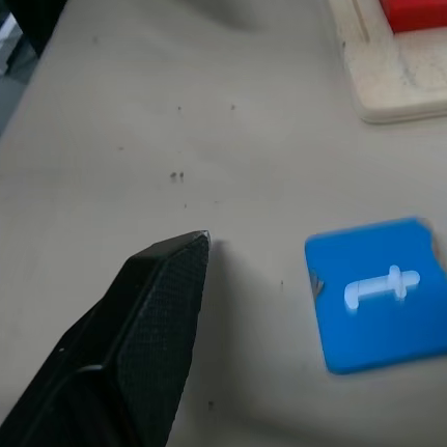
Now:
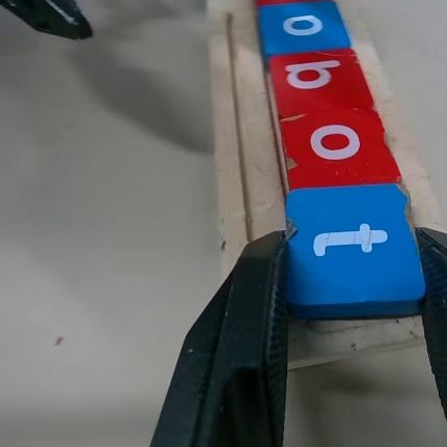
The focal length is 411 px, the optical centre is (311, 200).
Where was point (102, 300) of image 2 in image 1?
[270, 77]
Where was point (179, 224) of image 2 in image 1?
[315, 33]
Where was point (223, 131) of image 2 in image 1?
out of view
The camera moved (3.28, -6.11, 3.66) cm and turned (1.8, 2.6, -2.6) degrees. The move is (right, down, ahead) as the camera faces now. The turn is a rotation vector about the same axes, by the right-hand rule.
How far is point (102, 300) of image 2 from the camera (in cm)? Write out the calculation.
In image 1: (270, 77)
Lens distortion: small
Without the rotation = (270, 77) rotated by (-1.8, -2.6, 2.6) degrees = (257, 88)
Shift in y = 88 - 300 = -212 px
Pixels from centre = 88 - 200 = -112 px
Depth = (focal length * move down - pixels from centre * move ahead) / shift = (411 * (-6.11) - (-112) * 3.66) / (-212) = (-2511.21 - (-409.92)) / (-212) = -2101.29 / (-212) = 9.9 cm
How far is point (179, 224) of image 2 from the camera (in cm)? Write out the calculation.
In image 1: (315, 33)
Lens distortion: small
Without the rotation = (315, 33) rotated by (-1.8, -2.6, 2.6) degrees = (304, 48)
Shift in y = 48 - 224 = -176 px
Pixels from centre = 48 - 200 = -152 px
Depth = (focal length * move down - pixels from centre * move ahead) / shift = (411 * (-6.11) - (-152) * 3.66) / (-176) = (-2511.21 - (-556.32)) / (-176) = -1954.89 / (-176) = 11.1 cm
